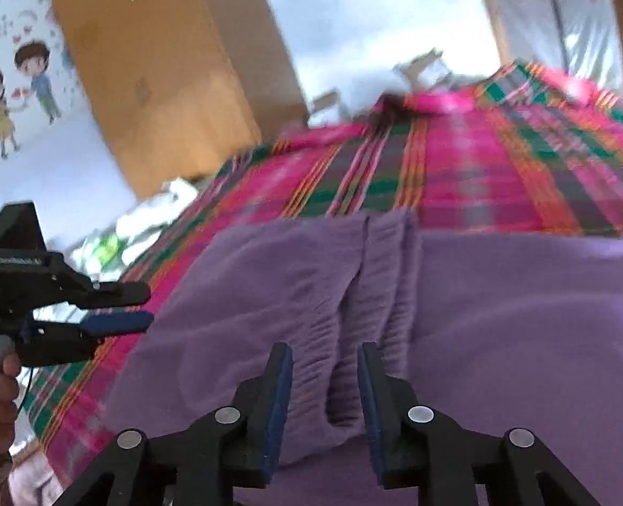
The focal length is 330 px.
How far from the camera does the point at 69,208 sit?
1.25 m

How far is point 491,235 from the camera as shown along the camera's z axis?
21.0cm

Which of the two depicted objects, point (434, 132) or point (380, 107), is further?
point (380, 107)

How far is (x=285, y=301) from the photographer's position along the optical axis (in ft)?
0.69

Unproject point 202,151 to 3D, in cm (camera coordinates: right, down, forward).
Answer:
(-46.1, -43.0, 129.3)

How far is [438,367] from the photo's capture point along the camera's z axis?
15.0 cm

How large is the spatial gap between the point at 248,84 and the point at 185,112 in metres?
0.28

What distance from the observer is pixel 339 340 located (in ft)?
0.57

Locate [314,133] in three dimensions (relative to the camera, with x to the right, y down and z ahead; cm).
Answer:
(0.4, -24.0, 63.7)

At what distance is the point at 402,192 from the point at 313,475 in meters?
0.29

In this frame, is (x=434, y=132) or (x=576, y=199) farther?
(x=434, y=132)

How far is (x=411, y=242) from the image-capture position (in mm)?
226

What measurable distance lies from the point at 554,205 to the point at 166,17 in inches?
54.79

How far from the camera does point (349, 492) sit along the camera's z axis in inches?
4.43

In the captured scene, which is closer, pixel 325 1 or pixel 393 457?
pixel 393 457

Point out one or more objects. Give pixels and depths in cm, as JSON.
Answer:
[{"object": "plaid sheet", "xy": [516, 165], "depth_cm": 30.9}, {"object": "wooden wardrobe", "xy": [170, 59], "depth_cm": 106.6}]

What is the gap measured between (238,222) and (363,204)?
17.2 cm

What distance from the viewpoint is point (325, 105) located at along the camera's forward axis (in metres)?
1.58
